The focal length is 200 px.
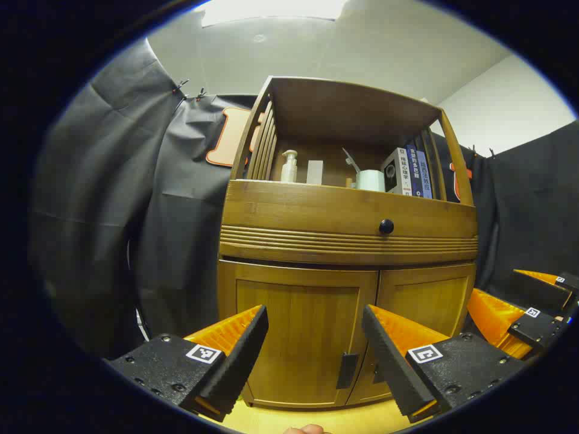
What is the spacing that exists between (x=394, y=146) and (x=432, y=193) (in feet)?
1.102

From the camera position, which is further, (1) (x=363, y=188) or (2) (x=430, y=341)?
(1) (x=363, y=188)

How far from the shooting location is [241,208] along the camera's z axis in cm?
31.0

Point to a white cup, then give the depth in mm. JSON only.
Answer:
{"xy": [371, 179], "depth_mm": 476}

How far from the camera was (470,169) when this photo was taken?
2.312ft

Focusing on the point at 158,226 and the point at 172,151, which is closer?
the point at 158,226

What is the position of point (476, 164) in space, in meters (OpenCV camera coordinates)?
(1.065, -0.365, 0.682)

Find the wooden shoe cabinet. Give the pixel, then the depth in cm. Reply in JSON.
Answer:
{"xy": [347, 208], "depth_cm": 30.5}

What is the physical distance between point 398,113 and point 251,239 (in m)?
0.663

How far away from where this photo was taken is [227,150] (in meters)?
0.720

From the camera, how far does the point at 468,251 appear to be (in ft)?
0.888

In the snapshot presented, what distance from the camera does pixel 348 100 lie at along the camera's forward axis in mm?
515

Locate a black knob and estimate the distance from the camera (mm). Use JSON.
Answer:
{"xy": [386, 227], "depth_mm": 284}

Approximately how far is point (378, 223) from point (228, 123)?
0.802m

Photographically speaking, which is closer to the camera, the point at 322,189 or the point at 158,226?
the point at 322,189

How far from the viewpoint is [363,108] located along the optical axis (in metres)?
0.535

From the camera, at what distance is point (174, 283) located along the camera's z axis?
0.522 meters

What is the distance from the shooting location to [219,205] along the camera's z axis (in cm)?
65.6

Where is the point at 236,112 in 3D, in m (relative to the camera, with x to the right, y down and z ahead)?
(-0.272, -0.566, 0.781)

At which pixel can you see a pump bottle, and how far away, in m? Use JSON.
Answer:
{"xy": [288, 167], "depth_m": 0.571}

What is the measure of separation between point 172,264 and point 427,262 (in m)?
0.691

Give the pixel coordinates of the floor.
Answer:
(317, 419)
